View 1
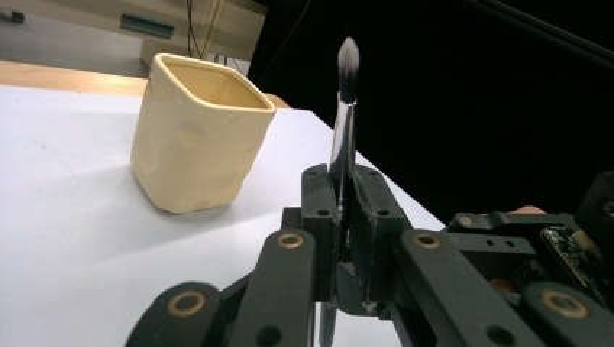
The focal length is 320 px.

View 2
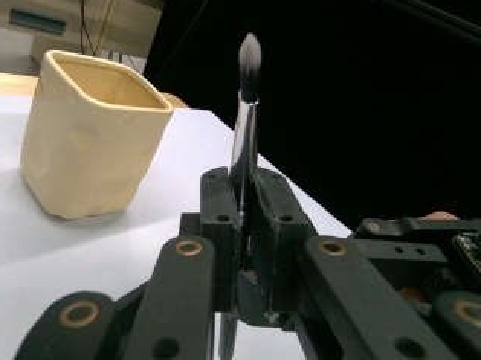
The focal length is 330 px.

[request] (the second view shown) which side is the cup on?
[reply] Left.
